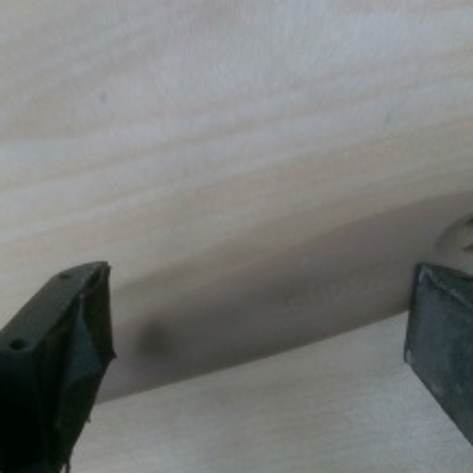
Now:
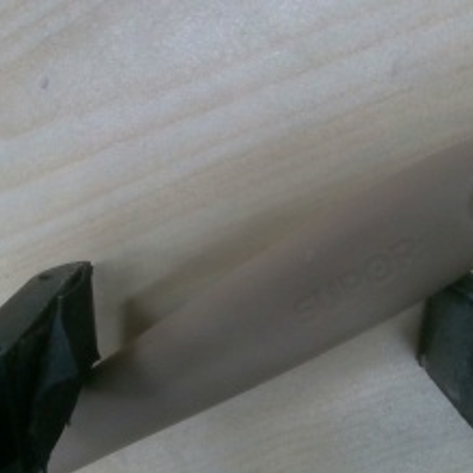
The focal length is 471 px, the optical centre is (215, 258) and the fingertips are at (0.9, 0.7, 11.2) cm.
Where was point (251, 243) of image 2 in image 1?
[255, 246]
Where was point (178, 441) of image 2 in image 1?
[172, 408]
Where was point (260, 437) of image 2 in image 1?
[243, 413]
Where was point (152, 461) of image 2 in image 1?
[148, 423]
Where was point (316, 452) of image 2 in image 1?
[290, 433]
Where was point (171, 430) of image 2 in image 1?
[168, 398]
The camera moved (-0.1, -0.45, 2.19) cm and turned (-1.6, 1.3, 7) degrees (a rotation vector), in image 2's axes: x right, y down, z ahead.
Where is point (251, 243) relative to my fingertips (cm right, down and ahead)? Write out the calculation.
Same point in image 1: (255, 246)
Lens distortion: small
Corrected for the turn = (255, 246) rotated by (1.6, -1.3, -7) degrees = (242, 229)
Disparity in y = 229 − 243 = -14 px
Pixels from centre = 229 − 258 = -29 px
Depth = (focal length × move down − pixels from centre × move ahead) ÷ disparity = (471 × (-0.45) − (-29) × 2.19) ÷ (-14) = (-211.95 − (-63.51)) ÷ (-14) = -148.44 ÷ (-14) = 10.6 cm
Right of the camera = (x − centre x) × depth ÷ focal length = (251 − 215) × 10.6 ÷ 471 = 0.8 cm
Down from the camera = (y − centre y) × depth ÷ focal length = (243 − 258) × 10.6 ÷ 471 = -0.3 cm
Offset = (right, down, depth) − fingertips = (0.8, -0.3, 10.6) − (0.9, 0.7, 11.2) = (-0.1, -1.0, -0.6) cm
Is that point where the fingertips would close? maybe
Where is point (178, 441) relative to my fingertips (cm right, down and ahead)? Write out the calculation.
Same point in image 1: (172, 408)
Lens distortion: small
Corrected for the turn = (172, 408) rotated by (1.6, -1.3, -7) degrees = (179, 399)
Disparity in y = 399 − 441 = -42 px
Pixels from centre = 399 − 258 = 141 px
Depth = (focal length × move down − pixels from centre × move ahead) ÷ disparity = (471 × (-0.45) − 141 × 2.19) ÷ (-42) = (-211.95 − 308.79) ÷ (-42) = -520.74 ÷ (-42) = 12.4 cm
Right of the camera = (x − centre x) × depth ÷ focal length = (178 − 215) × 12.4 ÷ 471 = -1.0 cm
Down from the camera = (y − centre y) × depth ÷ focal length = (441 − 258) × 12.4 ÷ 471 = 4.8 cm
Offset = (right, down, depth) − fingertips = (-1.0, 4.8, 12.4) − (0.9, 0.7, 11.2) = (-1.9, 4.1, 1.2) cm
Is that point where the fingertips would close? no
